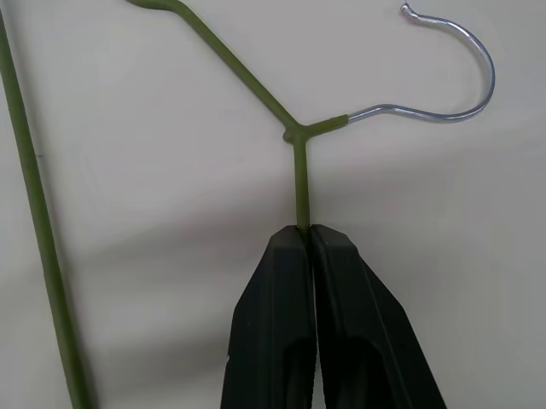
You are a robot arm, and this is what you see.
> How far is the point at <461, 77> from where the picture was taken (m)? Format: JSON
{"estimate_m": 0.114}
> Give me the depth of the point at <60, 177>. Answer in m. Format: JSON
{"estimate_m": 0.101}
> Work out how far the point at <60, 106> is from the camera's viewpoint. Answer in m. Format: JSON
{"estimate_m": 0.104}
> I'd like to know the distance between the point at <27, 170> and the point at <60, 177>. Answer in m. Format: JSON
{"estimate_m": 0.010}
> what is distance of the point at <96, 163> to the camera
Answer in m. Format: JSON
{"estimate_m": 0.103}
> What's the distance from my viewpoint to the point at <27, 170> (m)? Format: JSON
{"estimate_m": 0.101}
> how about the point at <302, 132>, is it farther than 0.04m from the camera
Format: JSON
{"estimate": true}
